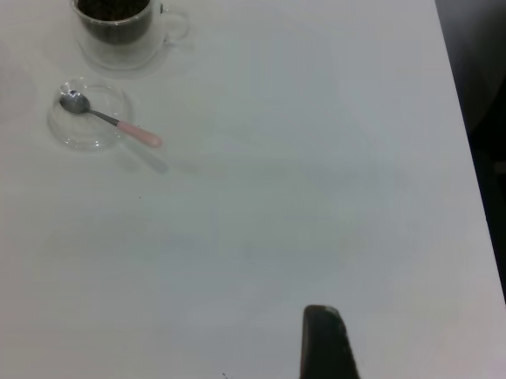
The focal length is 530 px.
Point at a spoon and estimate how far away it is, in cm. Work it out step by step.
Position in the image: (74, 102)
Endpoints: (61, 96), (160, 138)
Span in pixels = sqrt((160 - 61)^2 + (138 - 96)^2) = 108 px
Physical span: about 11.4 cm
Depth = focal length * physical span / span in pixels = 530 * 11.4 / 108 = 55.9 cm
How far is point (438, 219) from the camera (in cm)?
50.8
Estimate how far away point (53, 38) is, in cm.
59.5
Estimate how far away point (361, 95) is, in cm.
57.3
